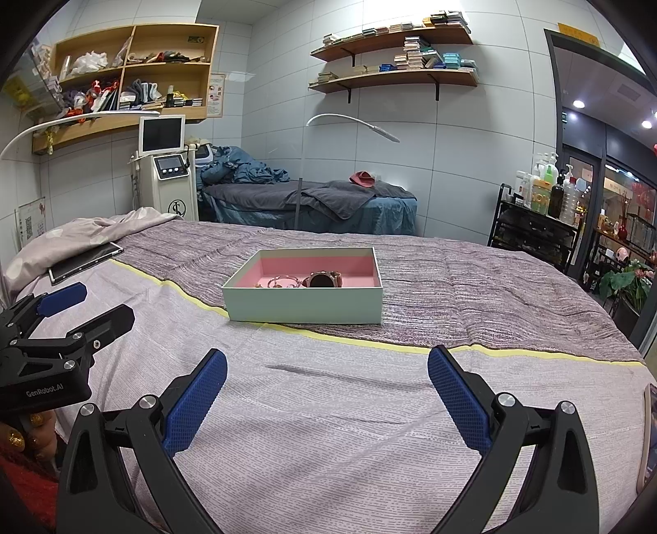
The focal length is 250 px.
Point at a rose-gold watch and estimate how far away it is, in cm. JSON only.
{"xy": [322, 279], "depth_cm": 34.9}
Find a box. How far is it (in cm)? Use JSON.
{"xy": [357, 303], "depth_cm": 28.5}
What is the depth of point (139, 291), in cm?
34.8
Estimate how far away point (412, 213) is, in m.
1.24
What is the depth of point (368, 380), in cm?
20.6
